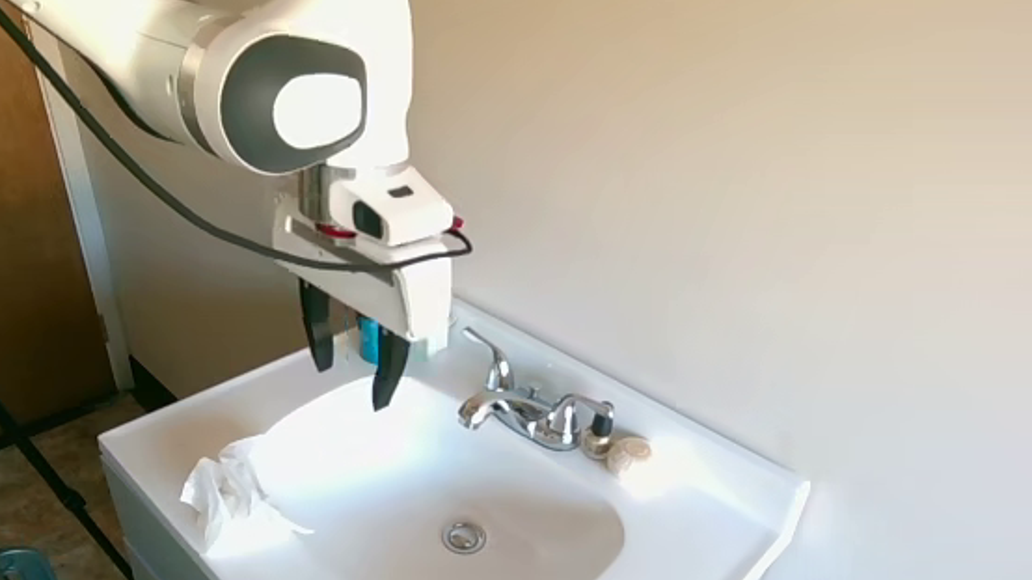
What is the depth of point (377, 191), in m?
0.55
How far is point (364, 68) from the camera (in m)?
0.48
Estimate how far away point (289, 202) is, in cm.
63.6
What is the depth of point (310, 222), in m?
0.62
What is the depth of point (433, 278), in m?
0.56
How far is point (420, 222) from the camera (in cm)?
53.8
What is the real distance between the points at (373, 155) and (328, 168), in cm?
3.5
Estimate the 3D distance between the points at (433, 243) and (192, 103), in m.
0.19
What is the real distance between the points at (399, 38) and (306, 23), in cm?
7.6
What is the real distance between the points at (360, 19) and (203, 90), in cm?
11.6
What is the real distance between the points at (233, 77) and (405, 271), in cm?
17.5
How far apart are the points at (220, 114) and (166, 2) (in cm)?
11.6
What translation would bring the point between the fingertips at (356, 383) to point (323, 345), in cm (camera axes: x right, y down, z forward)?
-3.2, -3.5, 0.6
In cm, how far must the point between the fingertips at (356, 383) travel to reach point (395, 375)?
6.3
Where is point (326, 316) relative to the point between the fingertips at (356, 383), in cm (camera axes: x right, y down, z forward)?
-2.7, -6.3, -0.7
